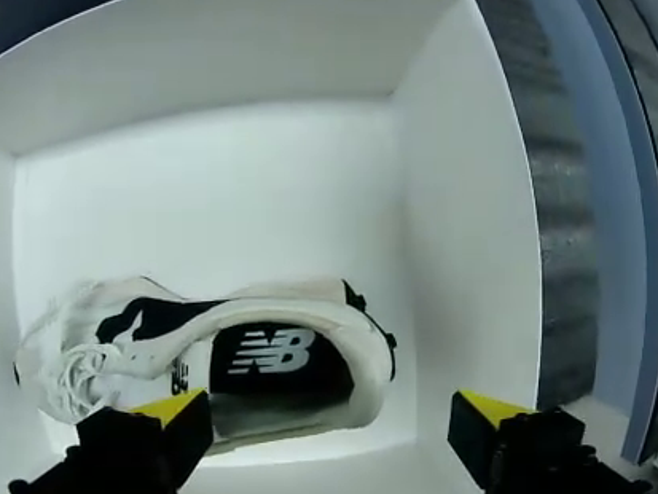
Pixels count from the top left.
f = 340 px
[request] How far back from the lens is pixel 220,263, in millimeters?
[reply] 241mm
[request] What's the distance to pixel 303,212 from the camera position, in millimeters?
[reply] 250mm
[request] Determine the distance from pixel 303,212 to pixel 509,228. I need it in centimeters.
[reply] 15.3cm
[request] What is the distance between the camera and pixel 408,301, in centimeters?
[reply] 25.5cm
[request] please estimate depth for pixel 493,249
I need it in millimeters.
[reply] 149mm
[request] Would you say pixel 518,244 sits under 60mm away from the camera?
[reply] No
